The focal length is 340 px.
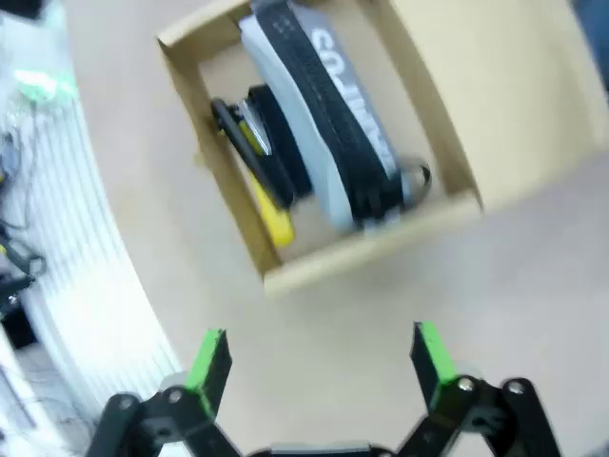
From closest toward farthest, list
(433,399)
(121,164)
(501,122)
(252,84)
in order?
(433,399)
(501,122)
(252,84)
(121,164)

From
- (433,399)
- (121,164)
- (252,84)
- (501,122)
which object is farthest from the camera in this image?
(121,164)

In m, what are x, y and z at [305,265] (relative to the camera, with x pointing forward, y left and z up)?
(0.257, -0.001, -0.021)

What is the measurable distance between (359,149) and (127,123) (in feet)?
0.92

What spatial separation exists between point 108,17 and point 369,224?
16.38 inches

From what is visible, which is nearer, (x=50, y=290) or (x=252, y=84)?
(x=252, y=84)

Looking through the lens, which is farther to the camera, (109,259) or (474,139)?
(109,259)

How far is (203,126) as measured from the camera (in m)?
0.28

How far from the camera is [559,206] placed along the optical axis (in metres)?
0.29

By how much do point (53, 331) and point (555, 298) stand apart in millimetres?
891

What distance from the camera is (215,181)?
10.23 inches

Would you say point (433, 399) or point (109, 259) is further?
point (109, 259)

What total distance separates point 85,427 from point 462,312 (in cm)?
85.6

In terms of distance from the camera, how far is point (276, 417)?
1.243 ft

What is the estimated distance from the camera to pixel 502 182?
0.23 m

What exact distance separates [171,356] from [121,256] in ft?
0.64

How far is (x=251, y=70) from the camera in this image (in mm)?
320

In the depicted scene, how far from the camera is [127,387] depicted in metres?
0.58

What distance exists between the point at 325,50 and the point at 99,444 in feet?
0.86

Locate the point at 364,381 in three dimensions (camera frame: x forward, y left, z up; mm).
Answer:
(353, -66, -159)

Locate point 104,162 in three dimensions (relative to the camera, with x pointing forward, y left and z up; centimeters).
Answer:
(36.3, 24.3, 9.0)

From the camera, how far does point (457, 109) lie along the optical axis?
221 mm

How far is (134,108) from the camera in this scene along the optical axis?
346 mm
